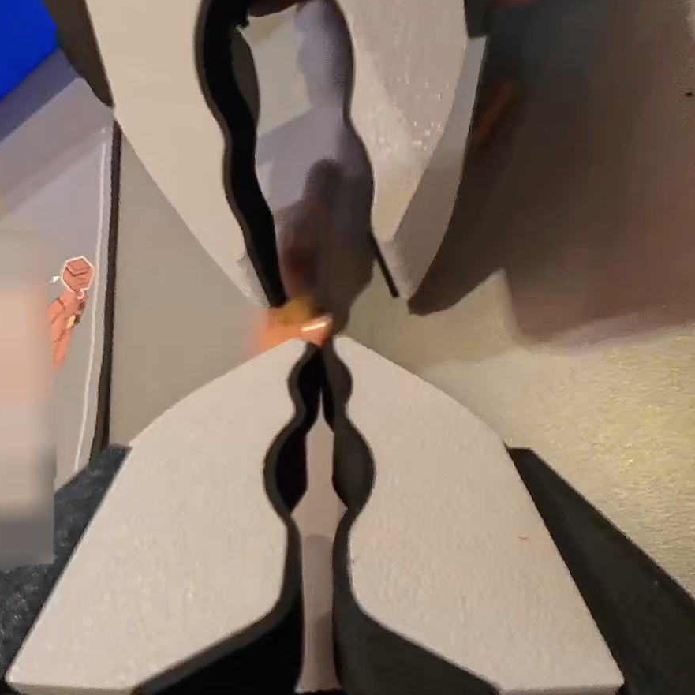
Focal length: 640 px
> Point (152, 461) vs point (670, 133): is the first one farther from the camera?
No.
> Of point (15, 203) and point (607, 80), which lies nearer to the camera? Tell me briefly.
Should be point (607, 80).
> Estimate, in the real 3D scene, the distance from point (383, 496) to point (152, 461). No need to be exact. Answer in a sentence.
It comes to 3 centimetres.
